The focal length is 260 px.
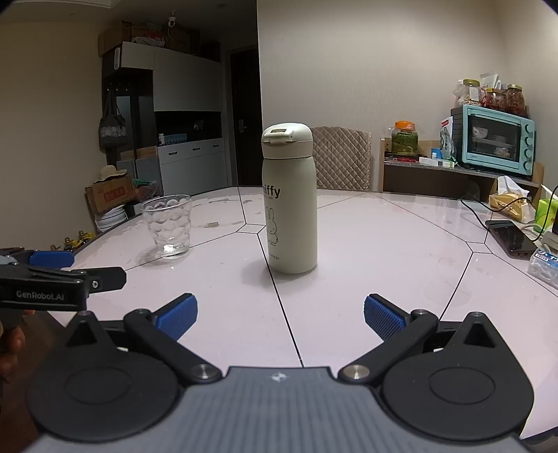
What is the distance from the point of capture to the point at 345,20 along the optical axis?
3.675ft

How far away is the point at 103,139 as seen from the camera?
185.8 centimetres

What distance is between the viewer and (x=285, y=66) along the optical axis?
4.492 feet

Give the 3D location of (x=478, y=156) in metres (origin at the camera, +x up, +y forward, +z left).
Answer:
(0.371, 0.921, -0.930)

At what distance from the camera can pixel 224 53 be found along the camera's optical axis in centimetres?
273.7

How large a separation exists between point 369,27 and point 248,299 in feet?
5.315

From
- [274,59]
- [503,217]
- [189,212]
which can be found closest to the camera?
[189,212]

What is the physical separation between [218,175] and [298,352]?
3.169 m

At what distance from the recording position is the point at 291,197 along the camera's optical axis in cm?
29.7

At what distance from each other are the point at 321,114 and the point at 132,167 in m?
1.972

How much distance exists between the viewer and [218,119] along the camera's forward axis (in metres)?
3.146

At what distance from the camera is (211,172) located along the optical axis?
3020 mm

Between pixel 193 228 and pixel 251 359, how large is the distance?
37.1cm

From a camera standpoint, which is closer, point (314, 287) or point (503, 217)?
point (314, 287)

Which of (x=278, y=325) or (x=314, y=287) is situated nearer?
(x=278, y=325)

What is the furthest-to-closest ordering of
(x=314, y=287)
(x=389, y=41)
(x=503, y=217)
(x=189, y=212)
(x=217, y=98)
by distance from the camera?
1. (x=217, y=98)
2. (x=389, y=41)
3. (x=503, y=217)
4. (x=189, y=212)
5. (x=314, y=287)

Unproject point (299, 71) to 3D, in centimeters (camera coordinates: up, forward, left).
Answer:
(99.4, 135.6, -10.8)

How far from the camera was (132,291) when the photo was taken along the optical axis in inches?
12.17

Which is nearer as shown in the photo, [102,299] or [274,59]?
[102,299]

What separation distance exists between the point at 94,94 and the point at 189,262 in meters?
2.465

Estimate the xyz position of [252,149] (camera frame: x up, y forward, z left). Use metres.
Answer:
(1.105, 3.222, 0.369)

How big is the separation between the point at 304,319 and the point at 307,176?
0.526 ft

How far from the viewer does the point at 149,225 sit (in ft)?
1.200
